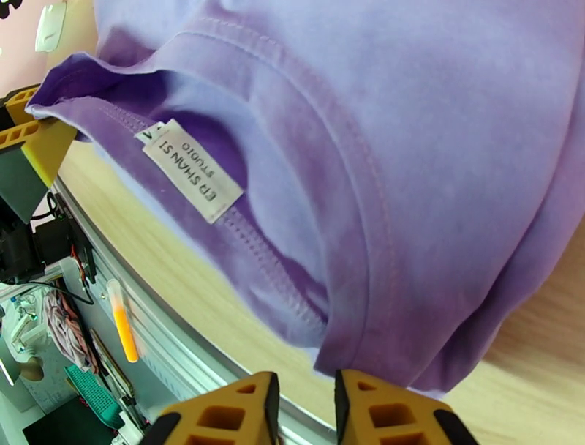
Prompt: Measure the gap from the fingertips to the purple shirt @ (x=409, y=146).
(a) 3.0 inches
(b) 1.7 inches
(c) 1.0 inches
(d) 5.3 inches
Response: a

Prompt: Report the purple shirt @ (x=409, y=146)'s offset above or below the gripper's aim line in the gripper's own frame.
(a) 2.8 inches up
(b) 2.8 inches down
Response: a

